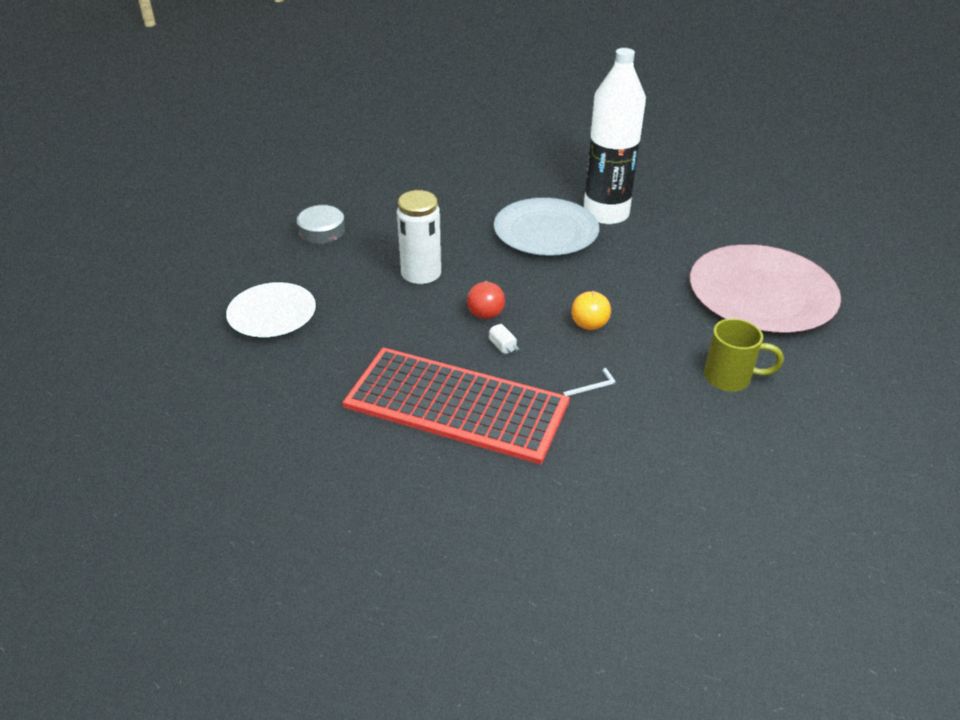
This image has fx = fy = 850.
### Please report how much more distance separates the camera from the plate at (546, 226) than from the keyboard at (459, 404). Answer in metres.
0.37 m

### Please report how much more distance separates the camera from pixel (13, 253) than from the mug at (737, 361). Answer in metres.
0.30 m

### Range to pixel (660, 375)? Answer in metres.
1.29 m

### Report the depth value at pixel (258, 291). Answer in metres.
1.42 m

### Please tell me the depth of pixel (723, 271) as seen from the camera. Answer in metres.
1.49 m

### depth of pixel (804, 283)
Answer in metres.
1.46 m

